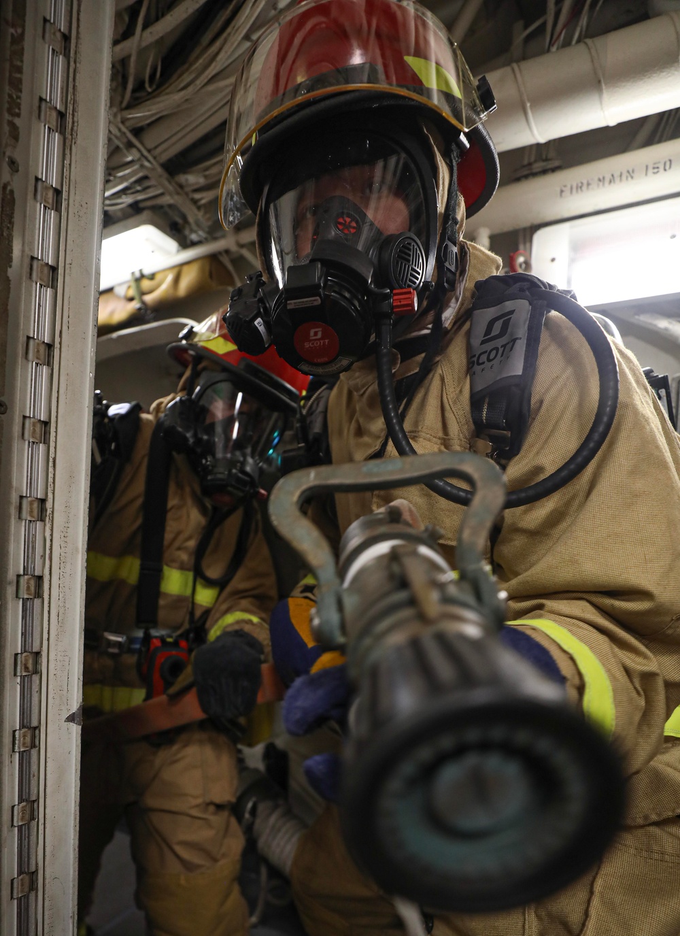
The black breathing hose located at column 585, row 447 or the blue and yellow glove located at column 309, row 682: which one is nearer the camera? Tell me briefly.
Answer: The closer one is the blue and yellow glove.
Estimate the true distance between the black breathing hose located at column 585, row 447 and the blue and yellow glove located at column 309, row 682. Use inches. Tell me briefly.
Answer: Close to 14.8 in.
